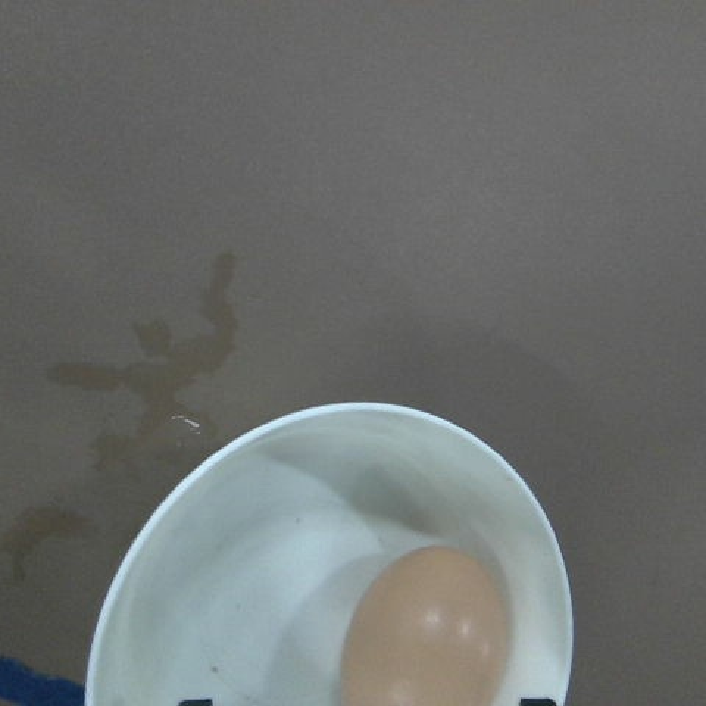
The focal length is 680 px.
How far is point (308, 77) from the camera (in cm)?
20.6
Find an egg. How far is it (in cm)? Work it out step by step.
Pixel: (427, 640)
Edges: (349, 625), (508, 625)
Apparent size = 508 - 349 = 159 px
True size ≈ 4.3 cm
Distance = focal length × true size / apparent size = 680 × 4.3 / 159 = 18.4 cm
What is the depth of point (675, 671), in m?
0.250
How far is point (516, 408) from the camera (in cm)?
22.9
